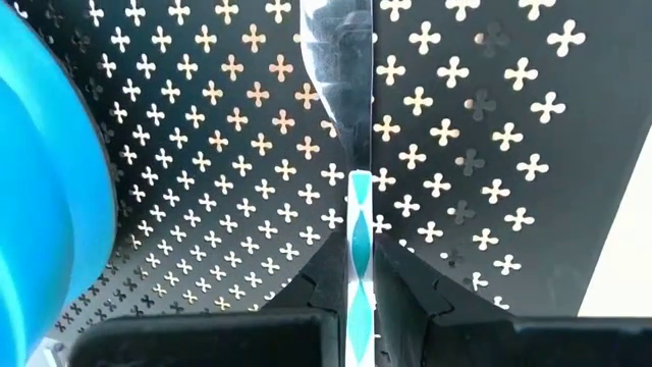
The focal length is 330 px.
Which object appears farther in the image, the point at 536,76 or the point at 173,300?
the point at 173,300

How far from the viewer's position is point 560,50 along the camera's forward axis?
7.2 centimetres

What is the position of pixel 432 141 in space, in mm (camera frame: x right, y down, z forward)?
(27, -12, 87)

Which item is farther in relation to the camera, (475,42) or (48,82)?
(48,82)

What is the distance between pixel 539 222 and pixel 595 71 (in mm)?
38

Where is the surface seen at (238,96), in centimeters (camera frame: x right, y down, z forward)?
(-2.6, -2.6, 9.5)

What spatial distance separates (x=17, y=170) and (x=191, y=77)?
51 millimetres

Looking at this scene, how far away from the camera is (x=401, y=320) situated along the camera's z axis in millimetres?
73

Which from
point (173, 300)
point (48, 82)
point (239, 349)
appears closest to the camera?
point (239, 349)

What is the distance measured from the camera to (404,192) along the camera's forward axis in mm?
95

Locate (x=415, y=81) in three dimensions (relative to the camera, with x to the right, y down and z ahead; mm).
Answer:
(22, -26, 82)

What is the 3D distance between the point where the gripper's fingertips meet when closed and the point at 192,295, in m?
0.07

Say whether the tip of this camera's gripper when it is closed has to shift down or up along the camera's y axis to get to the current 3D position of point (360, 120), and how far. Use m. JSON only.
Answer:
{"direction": "up", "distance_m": 0.037}

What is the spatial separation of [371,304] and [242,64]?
7.8cm

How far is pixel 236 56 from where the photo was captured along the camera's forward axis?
0.09 m

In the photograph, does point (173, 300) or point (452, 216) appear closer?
point (452, 216)

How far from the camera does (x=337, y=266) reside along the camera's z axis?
0.08m

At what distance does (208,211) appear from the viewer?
0.372 ft

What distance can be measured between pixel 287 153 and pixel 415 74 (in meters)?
0.04

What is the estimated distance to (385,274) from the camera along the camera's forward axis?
84mm

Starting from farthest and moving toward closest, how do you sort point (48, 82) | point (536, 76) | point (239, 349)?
point (48, 82) → point (536, 76) → point (239, 349)

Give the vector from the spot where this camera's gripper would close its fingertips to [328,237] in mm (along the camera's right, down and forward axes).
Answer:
(-10, -3, -4)

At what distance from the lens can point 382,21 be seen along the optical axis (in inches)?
3.14

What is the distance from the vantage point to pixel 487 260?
3.74 inches

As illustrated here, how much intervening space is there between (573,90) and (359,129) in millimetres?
50

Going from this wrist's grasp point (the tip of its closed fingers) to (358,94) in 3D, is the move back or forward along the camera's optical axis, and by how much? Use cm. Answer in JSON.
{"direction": "back", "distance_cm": 2.4}
